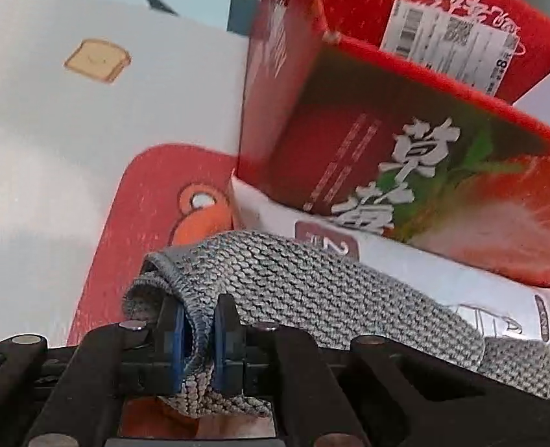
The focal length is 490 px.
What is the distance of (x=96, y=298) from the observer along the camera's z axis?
0.704ft

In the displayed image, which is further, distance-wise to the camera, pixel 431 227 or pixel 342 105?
pixel 431 227

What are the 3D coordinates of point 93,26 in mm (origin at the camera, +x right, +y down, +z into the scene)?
(-139, -154, 337)

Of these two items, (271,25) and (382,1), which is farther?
(382,1)

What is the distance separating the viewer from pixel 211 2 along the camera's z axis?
421 millimetres

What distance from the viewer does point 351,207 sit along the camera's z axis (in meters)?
0.237

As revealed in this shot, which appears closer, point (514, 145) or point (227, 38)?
point (514, 145)

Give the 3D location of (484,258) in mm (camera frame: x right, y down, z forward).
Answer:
(123, 22, 265)

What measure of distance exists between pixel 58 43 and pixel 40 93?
0.060 m

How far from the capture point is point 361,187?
226mm

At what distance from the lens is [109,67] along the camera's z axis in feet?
1.024

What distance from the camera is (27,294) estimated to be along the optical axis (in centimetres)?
20.1

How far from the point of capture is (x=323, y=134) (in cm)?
20.3

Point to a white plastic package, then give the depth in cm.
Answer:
(498, 303), 24.2 cm

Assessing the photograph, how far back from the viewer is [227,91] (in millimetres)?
340

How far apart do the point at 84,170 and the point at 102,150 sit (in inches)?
0.77

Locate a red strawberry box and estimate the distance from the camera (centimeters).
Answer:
(433, 154), 20.8 centimeters

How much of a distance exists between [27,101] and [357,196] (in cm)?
20.6

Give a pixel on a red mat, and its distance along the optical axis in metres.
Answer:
(141, 205), 0.255 metres

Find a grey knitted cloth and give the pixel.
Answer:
[336, 296]

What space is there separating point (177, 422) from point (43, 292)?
8.6 cm
